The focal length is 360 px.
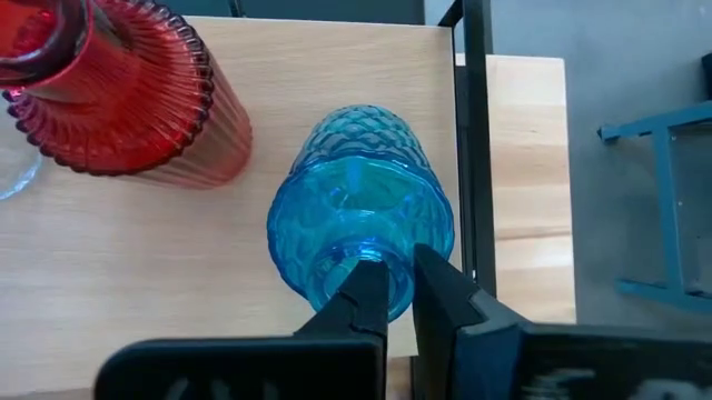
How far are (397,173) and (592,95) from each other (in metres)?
1.539

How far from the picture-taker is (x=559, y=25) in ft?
4.355

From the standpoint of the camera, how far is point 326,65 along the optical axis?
20.7 centimetres

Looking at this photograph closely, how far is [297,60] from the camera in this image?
20.4 cm

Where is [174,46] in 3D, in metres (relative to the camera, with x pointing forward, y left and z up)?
(0.106, 0.056, 0.046)

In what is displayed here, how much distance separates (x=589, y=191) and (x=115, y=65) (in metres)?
1.515

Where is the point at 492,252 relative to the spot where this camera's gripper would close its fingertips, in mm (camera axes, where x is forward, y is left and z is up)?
(75, -55, -9)

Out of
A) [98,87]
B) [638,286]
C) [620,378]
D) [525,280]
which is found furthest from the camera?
[638,286]

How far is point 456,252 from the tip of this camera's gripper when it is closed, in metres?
0.117

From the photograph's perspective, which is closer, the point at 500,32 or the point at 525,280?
the point at 525,280

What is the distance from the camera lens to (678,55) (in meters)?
1.398

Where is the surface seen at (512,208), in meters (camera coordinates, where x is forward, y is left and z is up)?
(0.384, -0.159, -0.009)

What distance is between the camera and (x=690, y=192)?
1303 mm

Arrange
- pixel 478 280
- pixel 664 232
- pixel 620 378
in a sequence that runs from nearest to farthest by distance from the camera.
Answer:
pixel 620 378, pixel 478 280, pixel 664 232

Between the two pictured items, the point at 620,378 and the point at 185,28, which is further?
the point at 185,28

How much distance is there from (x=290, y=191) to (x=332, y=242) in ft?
0.068

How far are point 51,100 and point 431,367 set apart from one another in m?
0.106

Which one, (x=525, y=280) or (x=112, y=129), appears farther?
(x=525, y=280)

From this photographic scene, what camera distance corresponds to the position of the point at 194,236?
0.640 ft

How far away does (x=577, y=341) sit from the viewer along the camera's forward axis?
1.39 inches

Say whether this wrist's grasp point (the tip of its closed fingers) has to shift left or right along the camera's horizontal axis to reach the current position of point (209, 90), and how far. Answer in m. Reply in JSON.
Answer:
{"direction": "left", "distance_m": 0.059}

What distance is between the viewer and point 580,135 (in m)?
1.320

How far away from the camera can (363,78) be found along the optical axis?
0.688 ft

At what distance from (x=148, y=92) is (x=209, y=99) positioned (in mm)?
18

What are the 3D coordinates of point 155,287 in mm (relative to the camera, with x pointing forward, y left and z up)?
(191, 111, -47)

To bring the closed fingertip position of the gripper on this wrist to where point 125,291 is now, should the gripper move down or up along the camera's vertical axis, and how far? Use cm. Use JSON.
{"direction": "down", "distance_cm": 3.0}

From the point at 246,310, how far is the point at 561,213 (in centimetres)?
34.5
